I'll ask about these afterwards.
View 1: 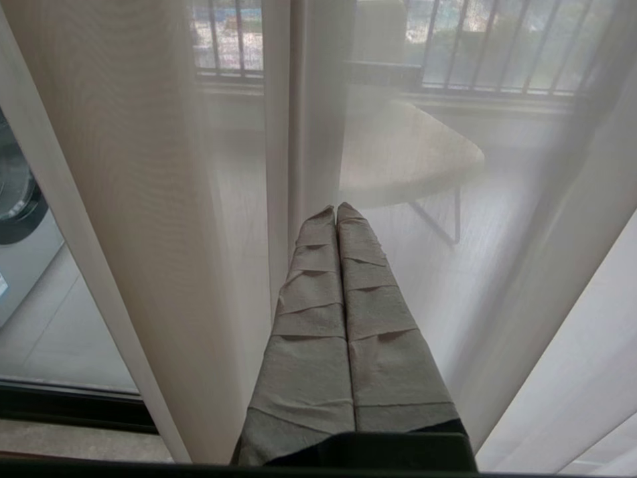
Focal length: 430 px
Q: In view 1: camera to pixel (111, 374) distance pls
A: about 1.20 m
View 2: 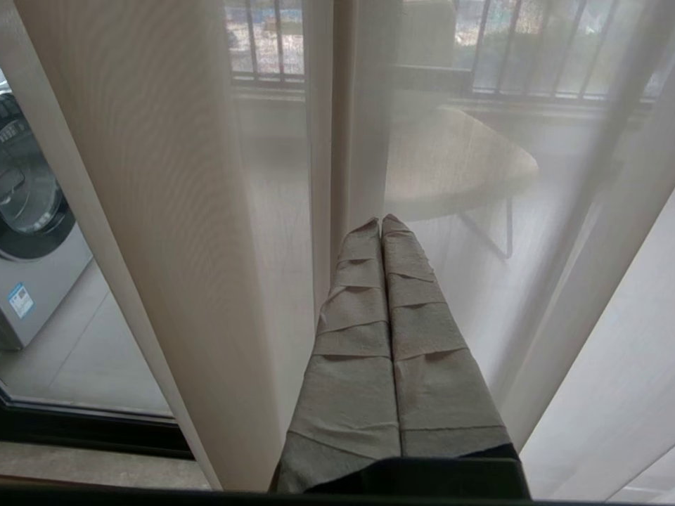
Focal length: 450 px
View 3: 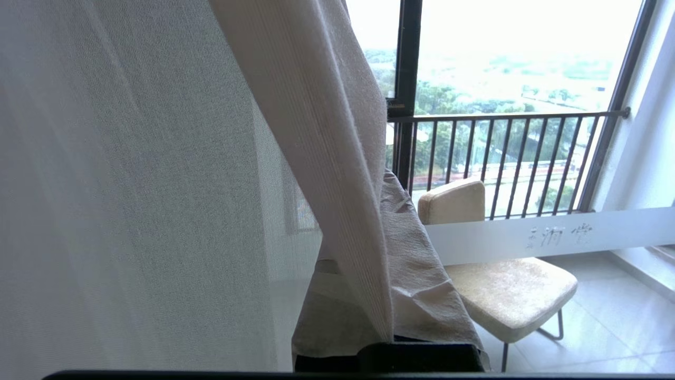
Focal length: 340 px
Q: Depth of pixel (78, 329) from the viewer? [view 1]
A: about 1.30 m
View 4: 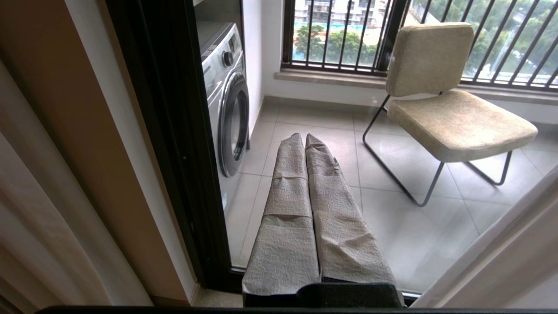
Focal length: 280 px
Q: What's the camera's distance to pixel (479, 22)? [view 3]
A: about 1.79 m
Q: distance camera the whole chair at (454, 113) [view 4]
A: about 1.49 m
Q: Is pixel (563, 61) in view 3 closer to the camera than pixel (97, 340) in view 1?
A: no
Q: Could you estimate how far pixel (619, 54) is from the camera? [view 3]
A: about 1.87 m
